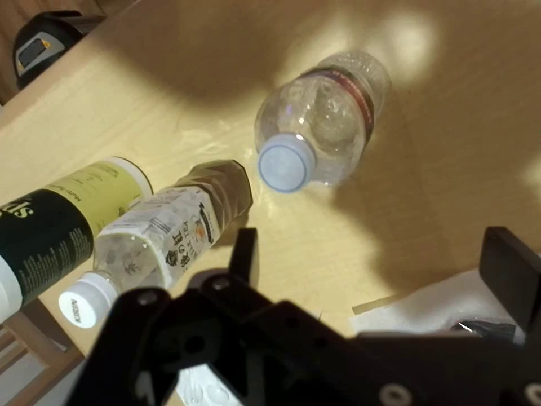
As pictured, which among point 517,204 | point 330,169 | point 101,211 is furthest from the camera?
point 101,211

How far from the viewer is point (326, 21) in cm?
35.3

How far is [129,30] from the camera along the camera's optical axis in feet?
1.394

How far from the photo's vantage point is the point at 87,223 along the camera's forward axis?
1.339 ft

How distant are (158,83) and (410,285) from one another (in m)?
0.338

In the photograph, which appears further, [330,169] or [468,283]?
[468,283]

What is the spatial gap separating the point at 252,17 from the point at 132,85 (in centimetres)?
15.7

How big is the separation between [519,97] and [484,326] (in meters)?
0.221

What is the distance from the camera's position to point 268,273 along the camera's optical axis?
49.2cm

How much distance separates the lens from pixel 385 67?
35.1cm

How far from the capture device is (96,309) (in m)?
0.272

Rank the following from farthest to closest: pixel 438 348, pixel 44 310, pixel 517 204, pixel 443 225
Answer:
1. pixel 44 310
2. pixel 443 225
3. pixel 517 204
4. pixel 438 348

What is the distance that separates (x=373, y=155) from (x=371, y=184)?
0.030 metres

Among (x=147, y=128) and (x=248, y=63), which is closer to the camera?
(x=248, y=63)

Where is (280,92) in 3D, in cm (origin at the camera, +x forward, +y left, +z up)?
(23.6, -0.6, 6.3)

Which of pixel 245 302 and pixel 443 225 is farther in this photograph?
pixel 443 225

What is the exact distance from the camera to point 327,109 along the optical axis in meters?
0.221

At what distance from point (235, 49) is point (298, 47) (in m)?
0.063

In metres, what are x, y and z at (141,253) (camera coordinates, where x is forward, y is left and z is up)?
(0.303, 0.092, -0.036)

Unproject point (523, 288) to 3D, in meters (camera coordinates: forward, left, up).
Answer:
(0.128, -0.081, -0.028)

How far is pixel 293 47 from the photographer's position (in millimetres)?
372

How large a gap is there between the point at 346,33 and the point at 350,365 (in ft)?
1.083

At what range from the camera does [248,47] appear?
0.387m
